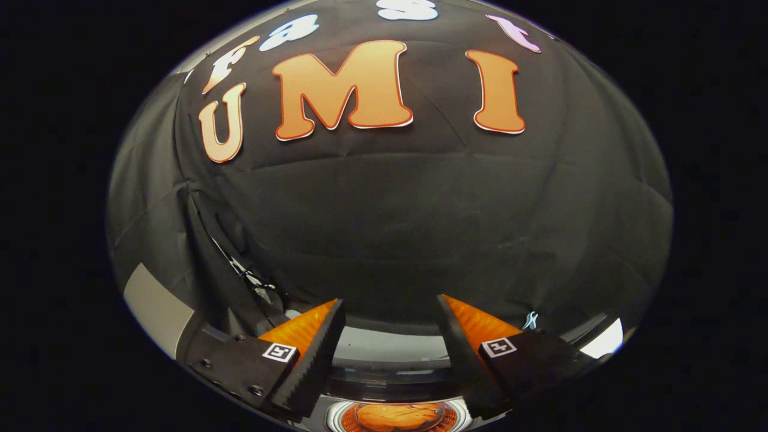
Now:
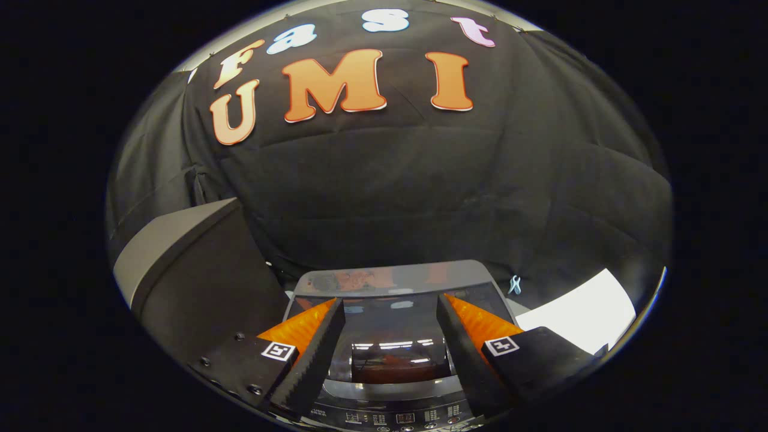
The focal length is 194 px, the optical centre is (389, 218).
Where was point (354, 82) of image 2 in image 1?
[368, 86]
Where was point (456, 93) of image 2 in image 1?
[506, 108]
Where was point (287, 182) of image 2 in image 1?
[286, 213]
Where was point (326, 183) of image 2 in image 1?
[331, 219]
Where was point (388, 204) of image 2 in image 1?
[408, 248]
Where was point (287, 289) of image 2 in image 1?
[293, 308]
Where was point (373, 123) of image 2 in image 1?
[393, 146]
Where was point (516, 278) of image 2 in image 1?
[533, 314]
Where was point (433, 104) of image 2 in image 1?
[476, 122]
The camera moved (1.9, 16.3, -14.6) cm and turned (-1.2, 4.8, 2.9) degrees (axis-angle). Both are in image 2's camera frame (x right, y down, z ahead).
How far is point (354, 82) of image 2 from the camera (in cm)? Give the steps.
In image 1: (368, 86)
Lens distortion: too large to triangulate
Depth by eye ~ 50.4 cm
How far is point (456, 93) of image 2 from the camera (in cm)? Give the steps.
In image 1: (506, 108)
Lens distortion: too large to triangulate
Depth by eye ~ 52.7 cm
